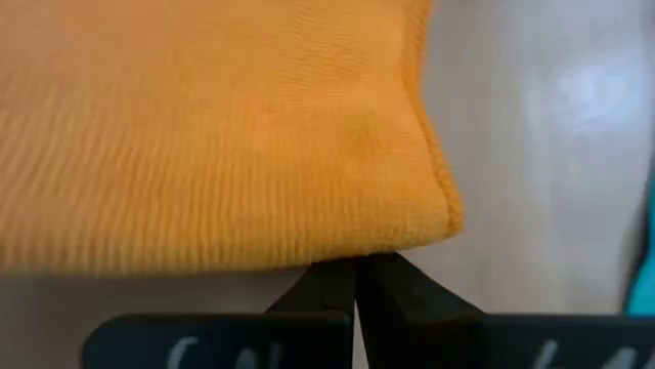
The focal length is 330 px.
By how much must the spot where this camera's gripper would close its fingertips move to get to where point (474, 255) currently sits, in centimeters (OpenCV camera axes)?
(4.7, 0.9, 2.1)

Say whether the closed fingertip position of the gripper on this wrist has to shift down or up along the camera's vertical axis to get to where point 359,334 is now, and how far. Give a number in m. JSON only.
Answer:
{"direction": "down", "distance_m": 0.031}

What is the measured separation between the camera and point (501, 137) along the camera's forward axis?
0.135 metres

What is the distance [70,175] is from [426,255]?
109 mm

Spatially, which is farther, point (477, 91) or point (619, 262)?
point (619, 262)

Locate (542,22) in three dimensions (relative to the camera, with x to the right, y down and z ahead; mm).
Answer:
(93, -71, 144)

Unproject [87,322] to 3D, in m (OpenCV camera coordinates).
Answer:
(-0.060, 0.034, 0.082)

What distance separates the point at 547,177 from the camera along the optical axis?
0.147m

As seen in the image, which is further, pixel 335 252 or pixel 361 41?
pixel 361 41

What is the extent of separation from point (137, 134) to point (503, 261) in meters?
0.138

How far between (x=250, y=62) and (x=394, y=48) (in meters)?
0.049

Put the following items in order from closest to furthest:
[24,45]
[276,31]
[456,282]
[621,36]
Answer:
[24,45]
[276,31]
[456,282]
[621,36]

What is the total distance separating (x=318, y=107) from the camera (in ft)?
0.334

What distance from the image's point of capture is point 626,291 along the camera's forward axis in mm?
173

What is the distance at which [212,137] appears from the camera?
90 millimetres

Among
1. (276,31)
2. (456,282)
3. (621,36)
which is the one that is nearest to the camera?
(276,31)

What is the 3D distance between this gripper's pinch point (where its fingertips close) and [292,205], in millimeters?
32

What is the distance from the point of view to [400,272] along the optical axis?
7.2 cm

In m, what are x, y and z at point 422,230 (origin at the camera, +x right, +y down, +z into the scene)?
(0.026, 0.012, 0.093)

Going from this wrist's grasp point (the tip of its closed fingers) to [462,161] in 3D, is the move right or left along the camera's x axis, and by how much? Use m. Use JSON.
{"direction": "right", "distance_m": 0.040}

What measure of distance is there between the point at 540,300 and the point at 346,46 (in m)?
0.136

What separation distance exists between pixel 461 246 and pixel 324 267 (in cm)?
7.4

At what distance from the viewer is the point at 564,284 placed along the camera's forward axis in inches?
6.02

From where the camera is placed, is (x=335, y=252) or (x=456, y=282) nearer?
(x=335, y=252)

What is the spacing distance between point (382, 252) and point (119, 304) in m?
0.069

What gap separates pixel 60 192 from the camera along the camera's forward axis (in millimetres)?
75

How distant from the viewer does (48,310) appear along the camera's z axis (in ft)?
0.259
